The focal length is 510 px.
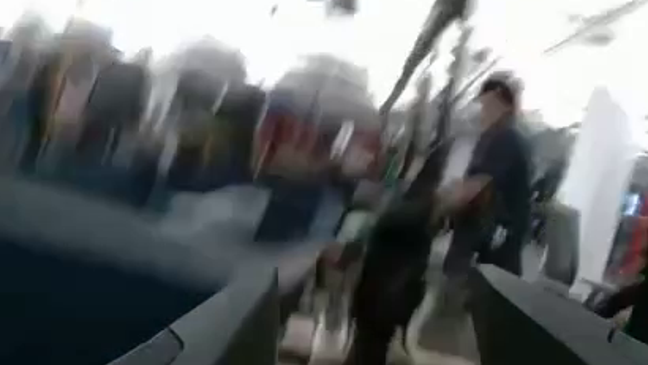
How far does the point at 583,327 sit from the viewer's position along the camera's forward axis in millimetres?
72

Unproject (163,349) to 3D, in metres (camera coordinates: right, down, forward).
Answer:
(-0.022, 0.022, 0.068)

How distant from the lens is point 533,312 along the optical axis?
78 millimetres

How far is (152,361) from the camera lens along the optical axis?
0.213 ft

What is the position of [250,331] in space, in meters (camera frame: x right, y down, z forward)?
(-0.011, 0.023, 0.078)

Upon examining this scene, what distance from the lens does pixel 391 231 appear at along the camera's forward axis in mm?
611

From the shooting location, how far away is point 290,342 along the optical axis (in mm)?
754

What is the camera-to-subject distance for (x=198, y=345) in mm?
69

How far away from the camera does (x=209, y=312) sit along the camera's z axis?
0.265 feet

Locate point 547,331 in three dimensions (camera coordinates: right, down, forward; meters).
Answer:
(0.032, 0.021, 0.072)

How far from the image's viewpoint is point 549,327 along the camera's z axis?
0.072 metres

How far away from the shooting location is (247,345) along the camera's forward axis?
3.01 inches
